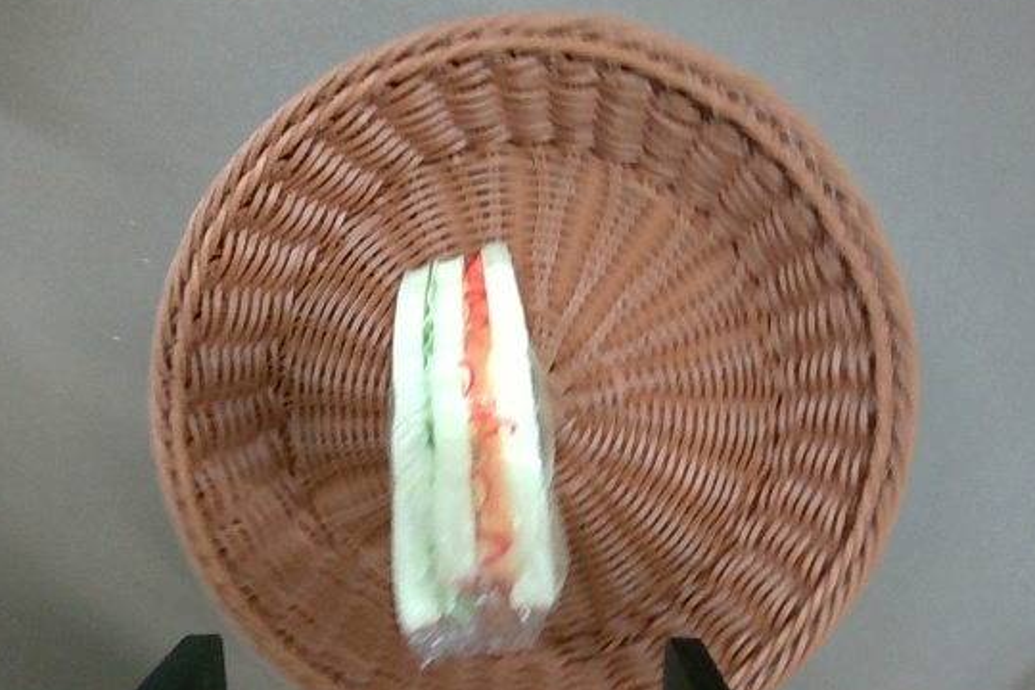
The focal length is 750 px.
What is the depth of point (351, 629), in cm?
32.2
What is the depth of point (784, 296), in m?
0.30
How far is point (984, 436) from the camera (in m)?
0.33
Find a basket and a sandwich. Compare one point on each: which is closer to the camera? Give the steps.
Basket: pixel (750, 322), depth ≈ 31.4 cm
Sandwich: pixel (472, 459), depth ≈ 22.5 cm
Compare the depths: 22.5 < 31.4
Closer to the camera: sandwich
